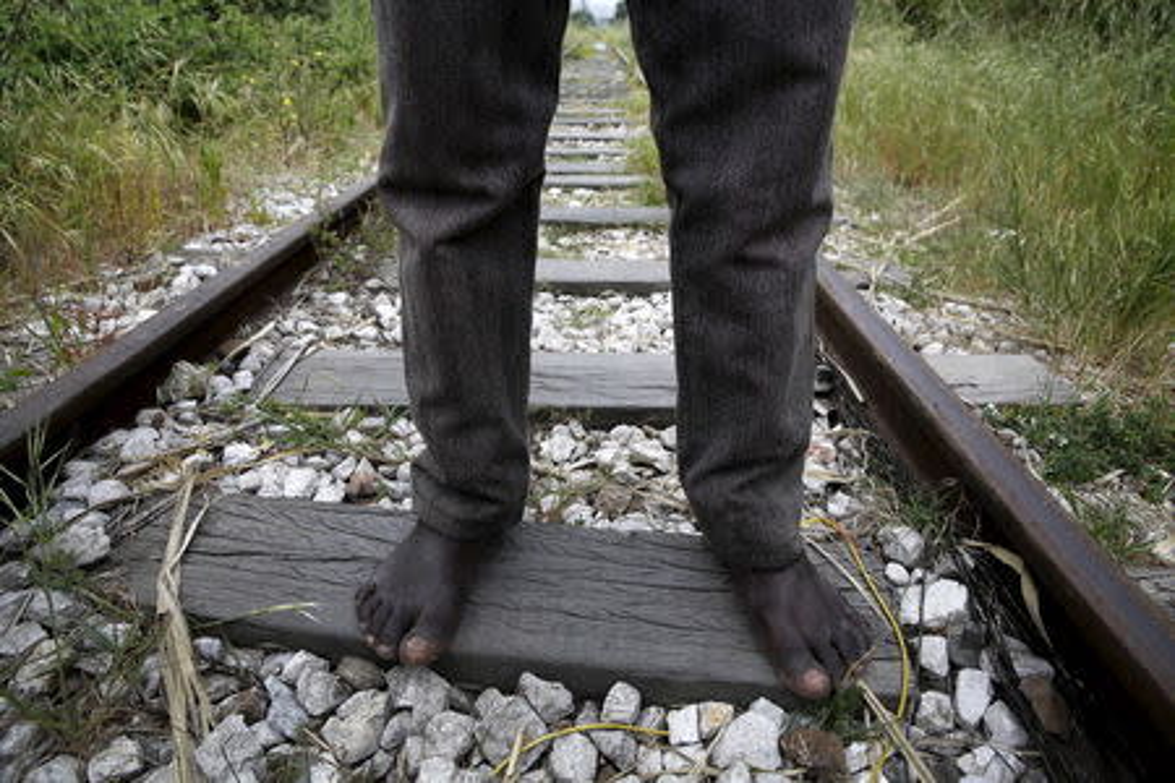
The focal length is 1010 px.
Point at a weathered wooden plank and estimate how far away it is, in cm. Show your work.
Position in the image: (612, 382)
Edges: (259, 382), (1058, 382)
Apparent size = 1058 - 259 = 799 px
Physical size ≈ 165.0 cm
Depth = focal length · physical size / apparent size = 1010 · 165.0 / 799 = 208.6 cm
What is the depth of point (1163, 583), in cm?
146.9
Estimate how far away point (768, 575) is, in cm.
140.1
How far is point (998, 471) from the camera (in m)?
1.507
